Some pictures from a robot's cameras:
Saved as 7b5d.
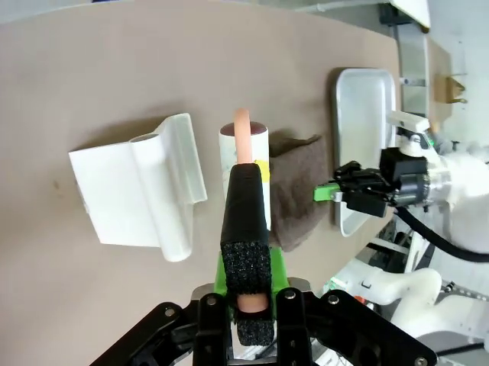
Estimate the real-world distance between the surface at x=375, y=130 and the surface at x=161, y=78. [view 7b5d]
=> Looks like 57 cm.
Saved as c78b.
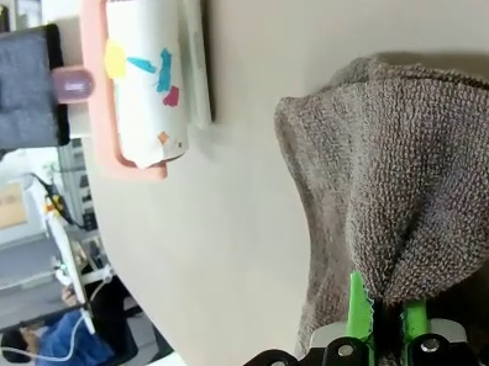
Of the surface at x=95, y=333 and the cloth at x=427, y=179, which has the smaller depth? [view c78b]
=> The cloth at x=427, y=179 is in front.
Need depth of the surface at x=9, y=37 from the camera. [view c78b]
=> Close to 25 cm.
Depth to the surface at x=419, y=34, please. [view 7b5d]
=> 258 cm from the camera.
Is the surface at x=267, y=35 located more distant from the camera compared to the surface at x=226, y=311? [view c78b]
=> no
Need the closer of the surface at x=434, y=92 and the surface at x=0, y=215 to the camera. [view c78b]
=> It's the surface at x=434, y=92.
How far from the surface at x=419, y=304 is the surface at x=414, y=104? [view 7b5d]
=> Close to 292 cm.
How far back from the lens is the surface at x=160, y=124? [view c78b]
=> About 26 cm from the camera.
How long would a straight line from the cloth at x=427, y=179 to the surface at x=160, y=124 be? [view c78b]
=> I get 18 cm.
